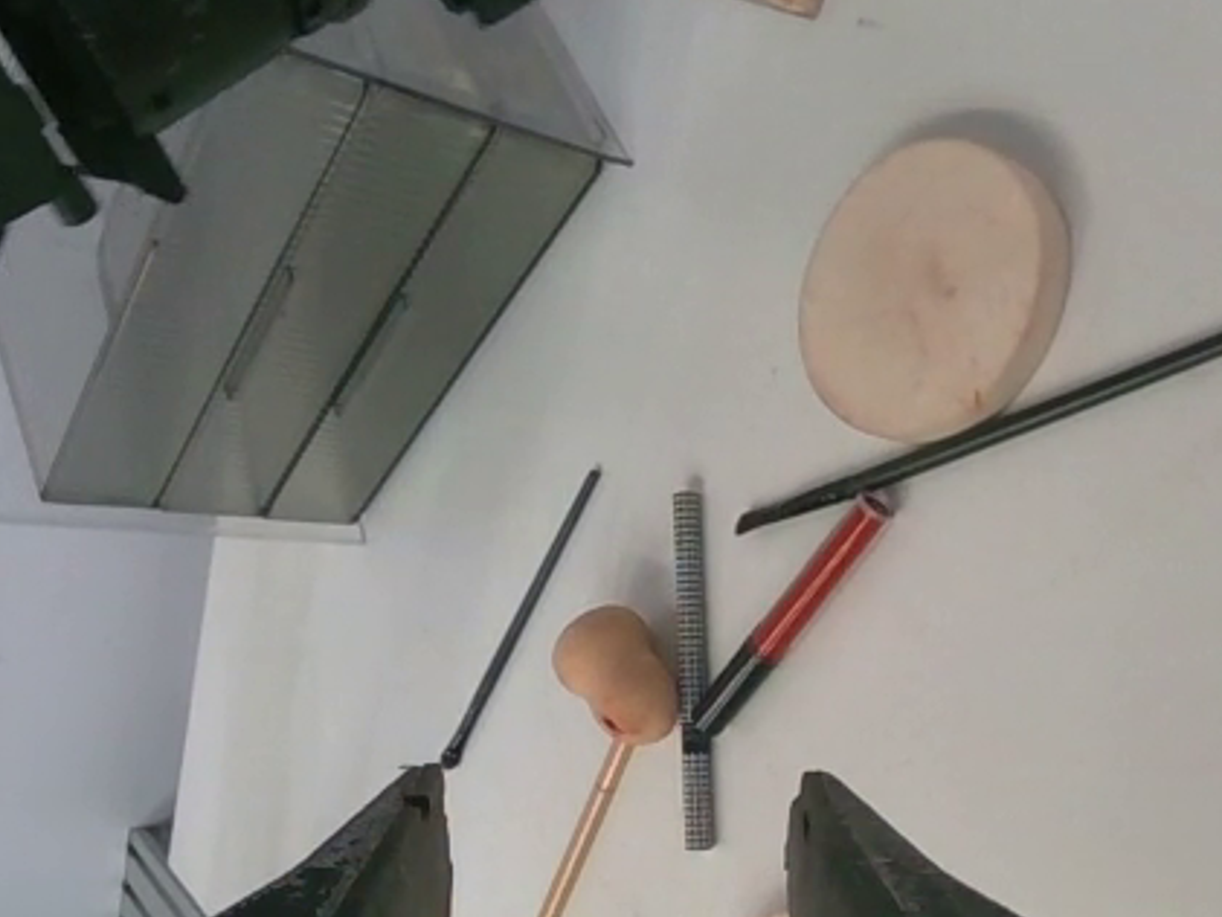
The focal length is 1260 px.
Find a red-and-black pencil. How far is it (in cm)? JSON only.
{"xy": [854, 532], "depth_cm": 39.2}
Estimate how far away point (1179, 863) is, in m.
0.321
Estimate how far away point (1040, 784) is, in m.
0.351
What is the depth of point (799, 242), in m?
0.423
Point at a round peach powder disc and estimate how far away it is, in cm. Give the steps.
Location: (933, 291)
Edges: (885, 438), (982, 146)
Size in pixels = sqrt((982 - 885)^2 + (438 - 146)^2) = 308 px
Physical size ≈ 8.6 cm
Depth = focal length * physical size / size in pixels = 1260 * 8.6 / 308 = 35.2 cm
